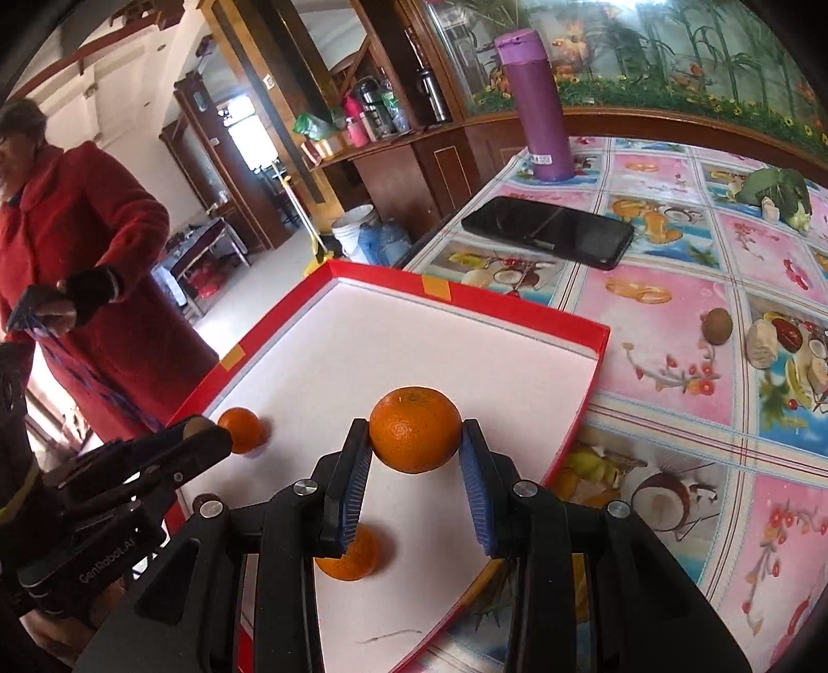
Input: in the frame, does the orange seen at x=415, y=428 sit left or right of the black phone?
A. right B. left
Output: B
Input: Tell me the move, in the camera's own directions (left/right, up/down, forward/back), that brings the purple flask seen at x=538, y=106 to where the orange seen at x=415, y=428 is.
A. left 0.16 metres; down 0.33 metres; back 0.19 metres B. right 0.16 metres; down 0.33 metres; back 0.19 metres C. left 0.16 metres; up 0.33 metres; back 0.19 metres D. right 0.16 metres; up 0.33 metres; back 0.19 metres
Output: A
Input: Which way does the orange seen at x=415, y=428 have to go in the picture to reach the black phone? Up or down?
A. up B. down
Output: A
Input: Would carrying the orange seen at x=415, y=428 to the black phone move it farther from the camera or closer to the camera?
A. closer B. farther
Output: B
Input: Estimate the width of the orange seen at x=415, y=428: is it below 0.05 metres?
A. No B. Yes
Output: B
